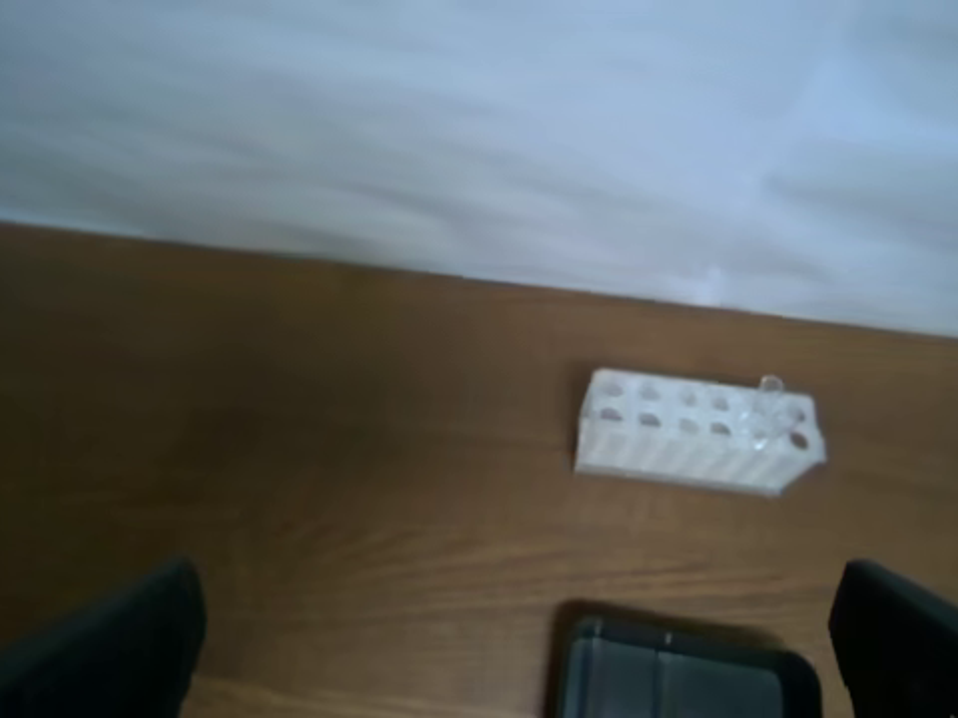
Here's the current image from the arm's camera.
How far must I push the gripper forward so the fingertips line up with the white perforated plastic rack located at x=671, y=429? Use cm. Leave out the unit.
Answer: 35.3
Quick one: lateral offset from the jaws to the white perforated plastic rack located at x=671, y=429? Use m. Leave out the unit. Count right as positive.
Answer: 0.110
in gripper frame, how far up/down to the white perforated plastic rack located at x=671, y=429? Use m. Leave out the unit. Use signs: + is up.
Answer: -0.193
